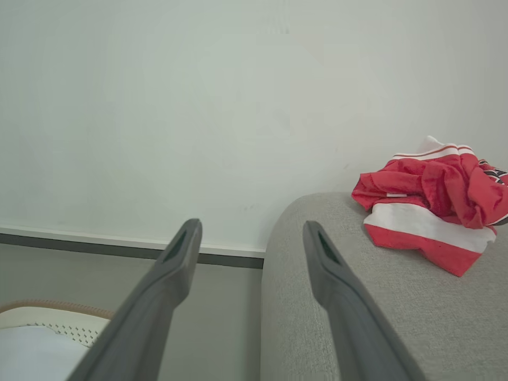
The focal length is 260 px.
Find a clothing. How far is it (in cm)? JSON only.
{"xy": [434, 203], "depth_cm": 30.0}
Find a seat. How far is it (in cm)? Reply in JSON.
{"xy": [472, 317], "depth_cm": 23.5}
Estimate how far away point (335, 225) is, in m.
0.382
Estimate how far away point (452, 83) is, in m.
0.503
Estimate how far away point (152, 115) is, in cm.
56.1
